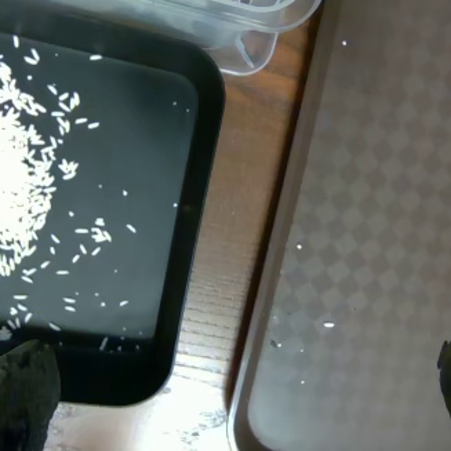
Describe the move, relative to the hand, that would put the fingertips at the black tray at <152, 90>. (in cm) 5.2 centimetres left / 1.9 centimetres up / 18.0 centimetres forward
